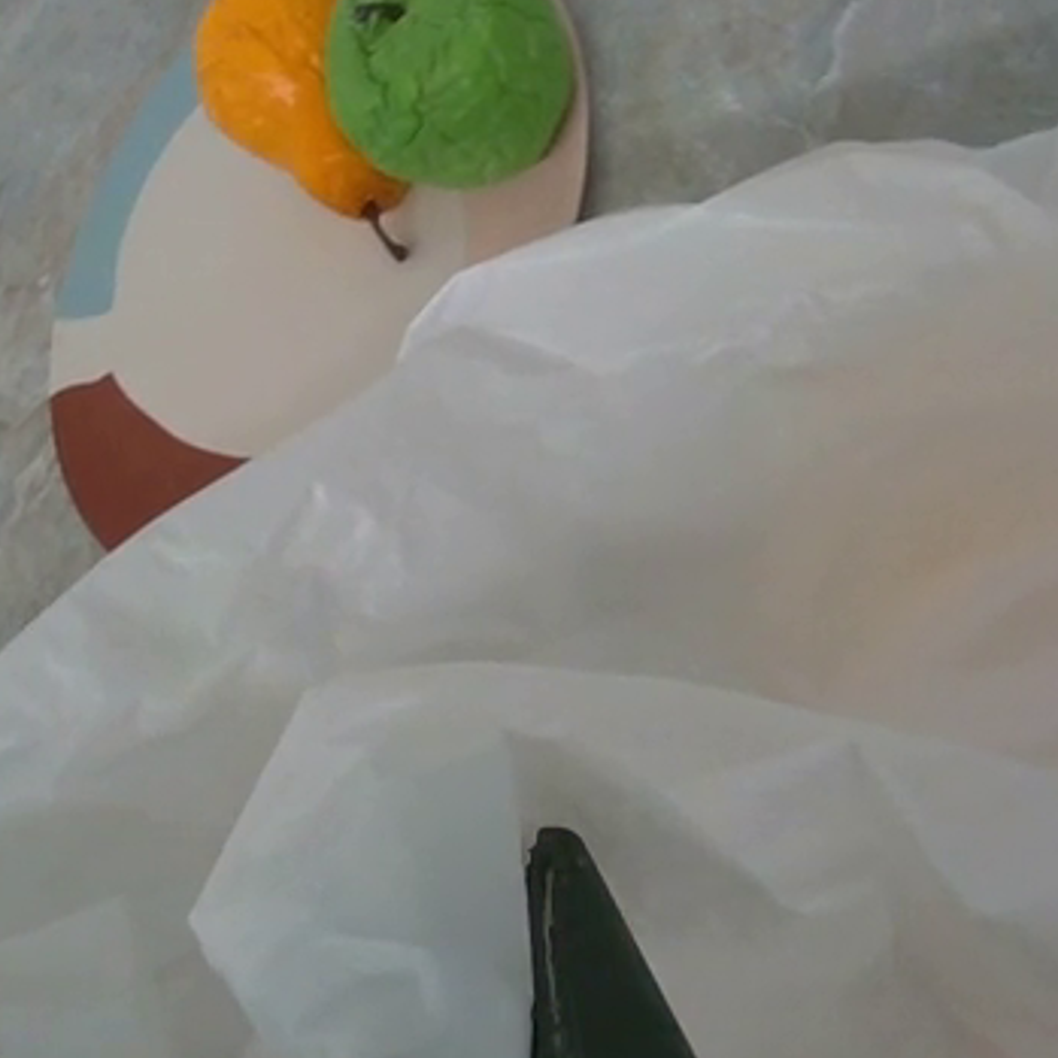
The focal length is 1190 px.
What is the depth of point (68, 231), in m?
0.518
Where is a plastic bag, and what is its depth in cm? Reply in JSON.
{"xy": [929, 544], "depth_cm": 25.4}
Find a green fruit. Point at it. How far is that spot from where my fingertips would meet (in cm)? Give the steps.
Where the fingertips would meet: pixel (524, 895), depth ≈ 9.5 cm
Green fruit: pixel (450, 59), depth ≈ 31.1 cm
Forward = object depth - fingertip depth = 31.1 - 9.5 = 21.6 cm
Right of the fingertips ≈ -1.5 cm
Down from the fingertips ≈ -14.0 cm
Straight-line distance = sqrt(forward^2 + right^2 + down^2) = sqrt(21.6^2 + (-1.5)^2 + (-14.0)^2) = 25.8 cm
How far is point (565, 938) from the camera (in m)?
0.073
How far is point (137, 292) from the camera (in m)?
0.465
